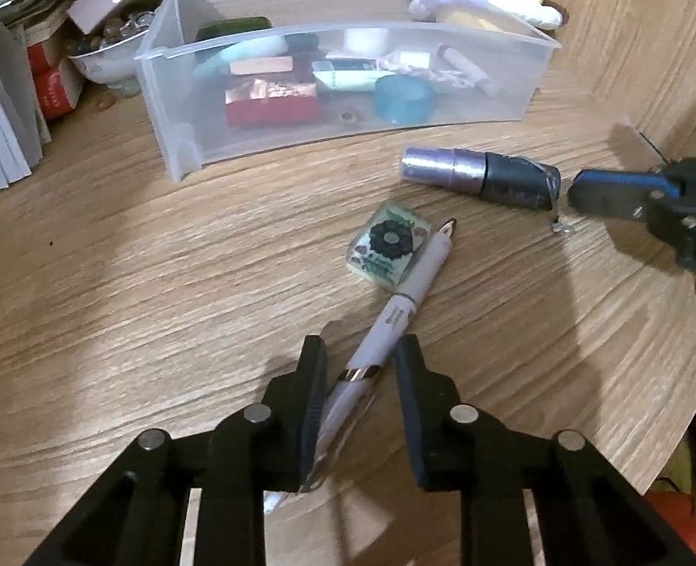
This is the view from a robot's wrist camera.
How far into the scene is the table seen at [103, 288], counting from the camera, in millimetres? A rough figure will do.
The table seen at [103, 288] lies at roughly 141 mm from the camera.

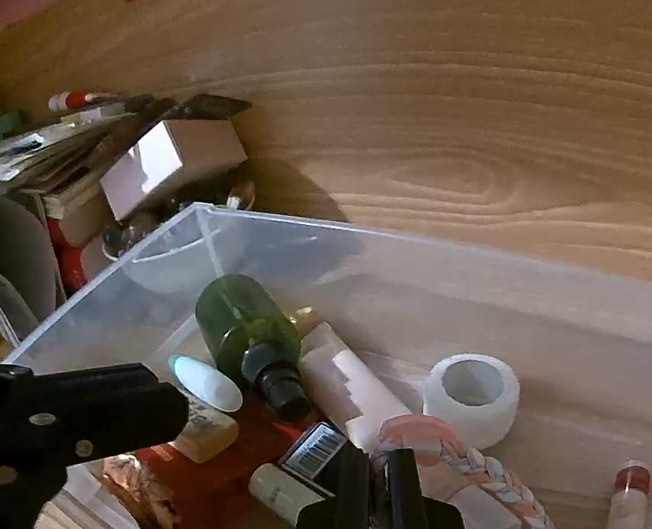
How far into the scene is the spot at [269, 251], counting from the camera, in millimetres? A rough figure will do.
The spot at [269, 251] lies at roughly 242 mm from the camera.

